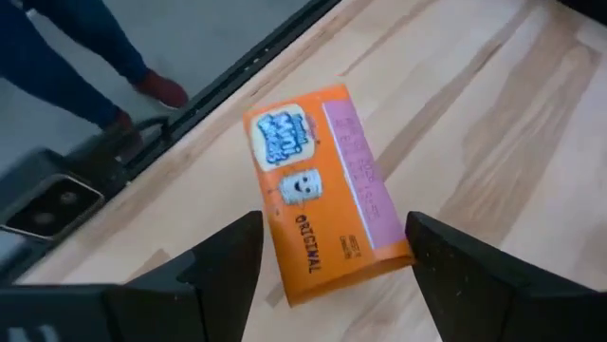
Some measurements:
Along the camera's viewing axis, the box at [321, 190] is 9.9 cm out.
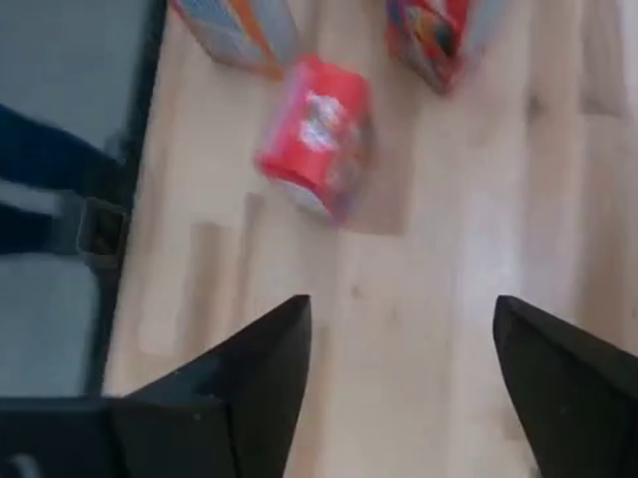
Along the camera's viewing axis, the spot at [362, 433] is 32.3 cm out.
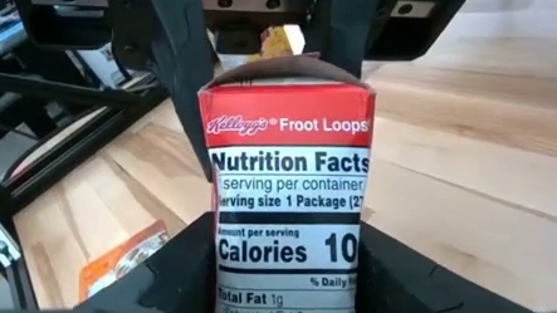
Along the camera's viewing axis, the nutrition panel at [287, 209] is 8.5 cm out.
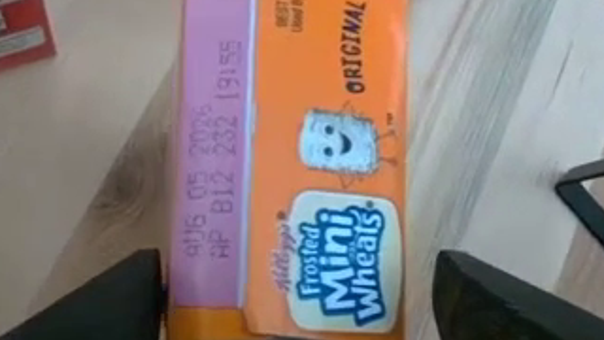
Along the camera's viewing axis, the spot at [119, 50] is 22.4 cm out.
